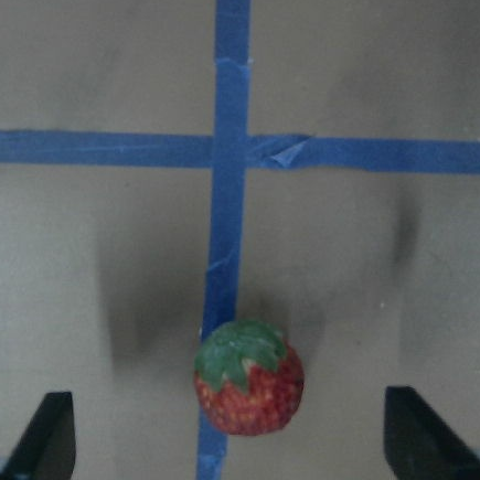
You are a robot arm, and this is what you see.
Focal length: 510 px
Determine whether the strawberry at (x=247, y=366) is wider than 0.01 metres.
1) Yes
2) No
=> 1
